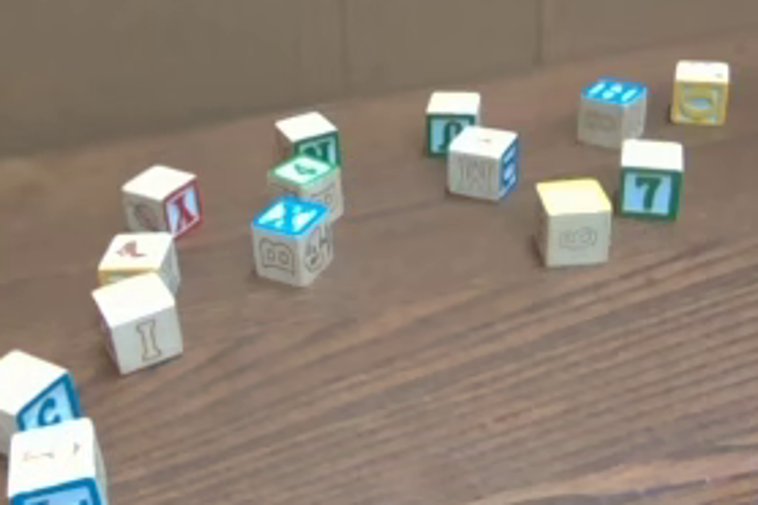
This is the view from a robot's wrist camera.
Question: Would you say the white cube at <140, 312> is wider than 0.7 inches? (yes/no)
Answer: yes

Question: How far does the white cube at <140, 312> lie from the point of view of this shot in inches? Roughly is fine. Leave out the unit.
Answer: 15

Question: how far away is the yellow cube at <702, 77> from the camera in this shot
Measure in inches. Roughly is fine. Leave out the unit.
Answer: 21

